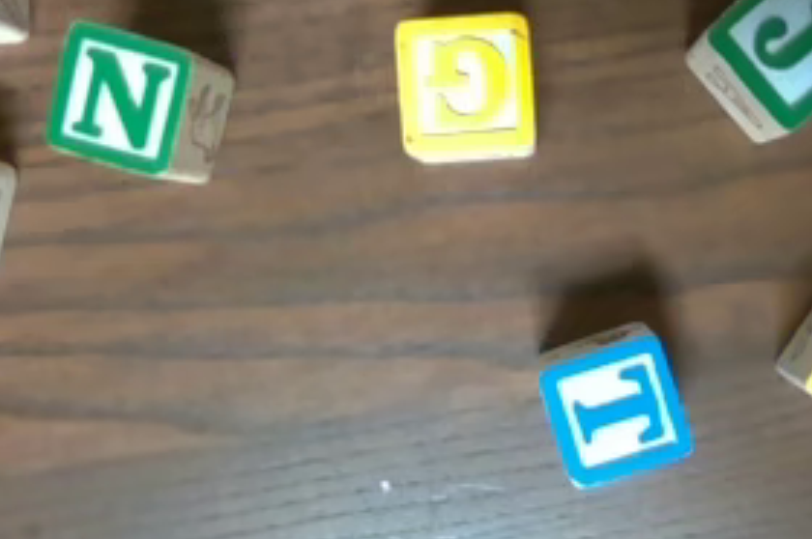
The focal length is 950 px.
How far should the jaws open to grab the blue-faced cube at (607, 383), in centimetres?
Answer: 3.0 centimetres
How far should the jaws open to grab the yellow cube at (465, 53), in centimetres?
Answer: 2.9 centimetres
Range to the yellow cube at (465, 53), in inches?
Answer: 8.3 inches
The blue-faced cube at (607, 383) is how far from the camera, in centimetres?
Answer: 21.9 centimetres
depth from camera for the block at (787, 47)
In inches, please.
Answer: 8.3 inches
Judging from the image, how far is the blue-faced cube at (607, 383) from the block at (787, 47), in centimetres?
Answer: 8.6 centimetres
